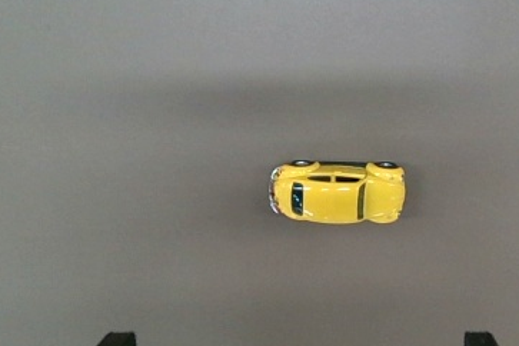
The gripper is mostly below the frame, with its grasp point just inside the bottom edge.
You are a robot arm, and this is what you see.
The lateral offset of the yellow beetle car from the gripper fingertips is 10mm right.
